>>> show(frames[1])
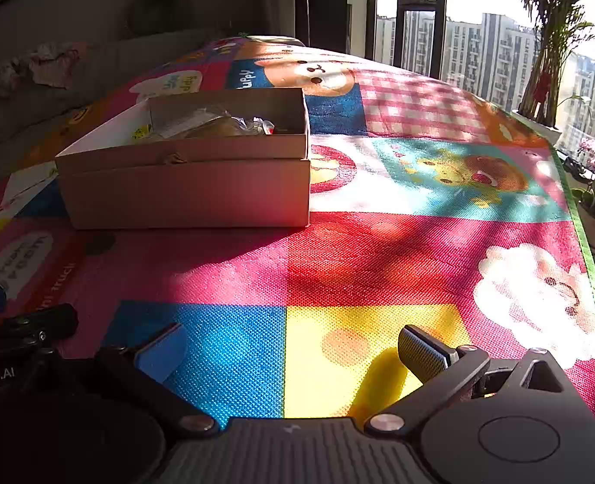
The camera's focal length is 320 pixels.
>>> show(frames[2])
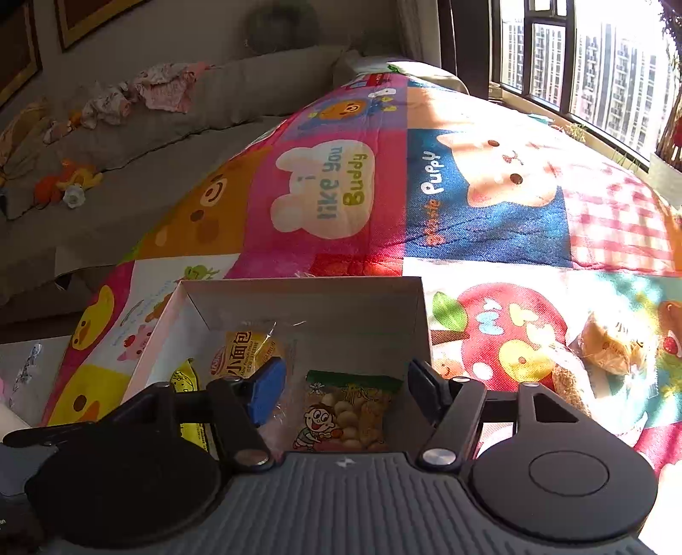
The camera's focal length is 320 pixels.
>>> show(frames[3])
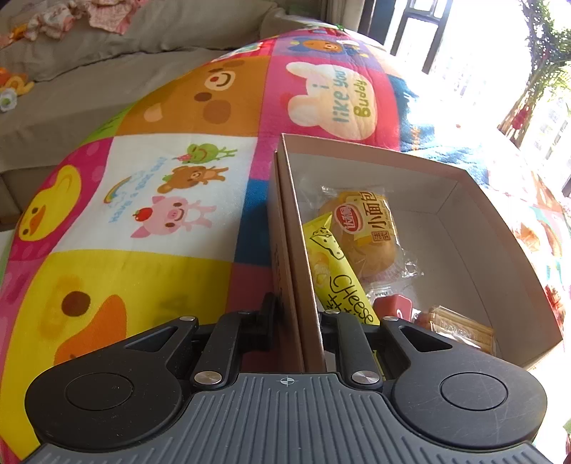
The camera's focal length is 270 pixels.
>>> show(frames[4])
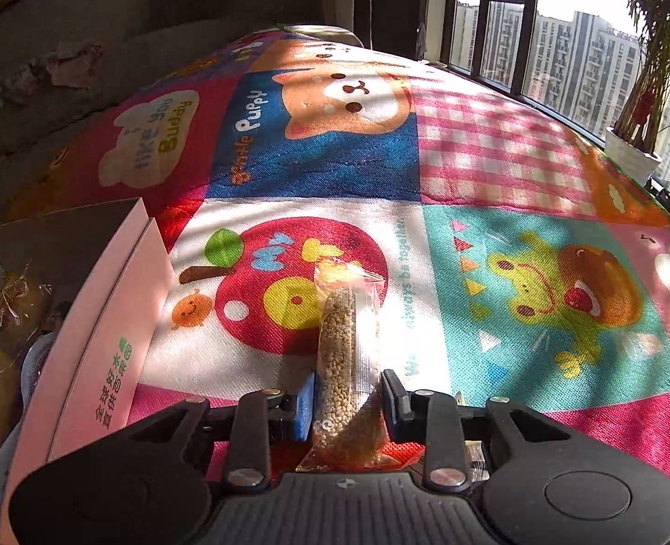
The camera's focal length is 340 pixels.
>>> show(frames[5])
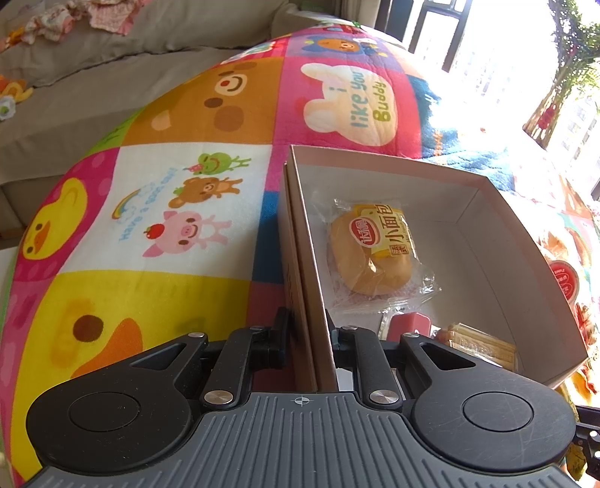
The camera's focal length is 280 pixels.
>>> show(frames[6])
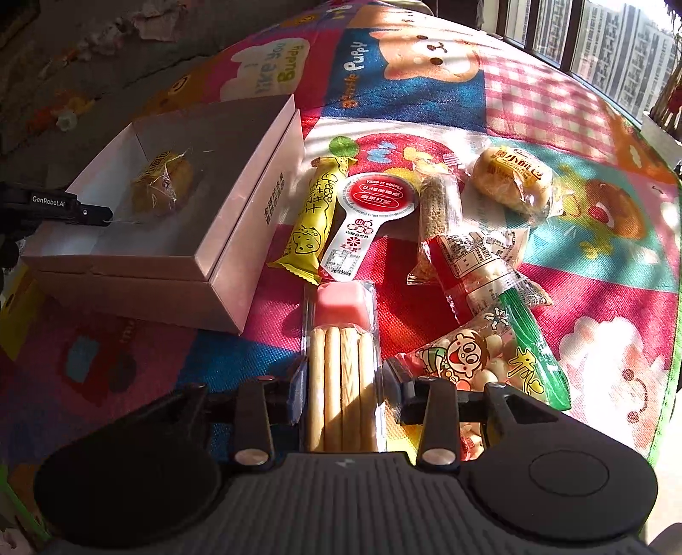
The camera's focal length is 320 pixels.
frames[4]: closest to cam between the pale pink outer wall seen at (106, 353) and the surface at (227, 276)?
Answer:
the pale pink outer wall seen at (106, 353)
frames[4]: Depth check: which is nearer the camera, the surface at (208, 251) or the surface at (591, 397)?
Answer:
the surface at (591, 397)
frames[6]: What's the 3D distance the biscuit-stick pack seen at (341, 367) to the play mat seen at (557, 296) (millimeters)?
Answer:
168 mm
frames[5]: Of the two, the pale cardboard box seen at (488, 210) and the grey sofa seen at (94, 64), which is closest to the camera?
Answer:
the pale cardboard box
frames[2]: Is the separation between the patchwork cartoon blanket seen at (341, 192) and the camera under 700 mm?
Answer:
yep
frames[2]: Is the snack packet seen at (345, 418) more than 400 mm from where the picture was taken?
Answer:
nope
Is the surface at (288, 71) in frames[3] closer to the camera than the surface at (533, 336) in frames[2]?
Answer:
nope
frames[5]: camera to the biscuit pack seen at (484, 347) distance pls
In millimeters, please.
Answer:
155 mm
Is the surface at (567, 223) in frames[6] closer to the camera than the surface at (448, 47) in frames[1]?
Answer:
yep
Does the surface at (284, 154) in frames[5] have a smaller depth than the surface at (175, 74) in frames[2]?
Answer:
yep
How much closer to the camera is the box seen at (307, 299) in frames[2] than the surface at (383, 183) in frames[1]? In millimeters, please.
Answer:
60 mm
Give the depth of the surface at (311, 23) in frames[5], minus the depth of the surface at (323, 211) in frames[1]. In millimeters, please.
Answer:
389 mm
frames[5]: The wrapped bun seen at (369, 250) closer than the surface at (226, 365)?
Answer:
nope
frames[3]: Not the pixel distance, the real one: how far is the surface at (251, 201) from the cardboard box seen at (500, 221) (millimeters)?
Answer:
219 mm
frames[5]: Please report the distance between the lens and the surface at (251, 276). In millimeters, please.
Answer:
190 mm
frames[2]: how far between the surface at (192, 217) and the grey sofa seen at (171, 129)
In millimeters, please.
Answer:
1058 mm
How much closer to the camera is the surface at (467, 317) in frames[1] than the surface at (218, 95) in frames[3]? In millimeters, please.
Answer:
147 mm
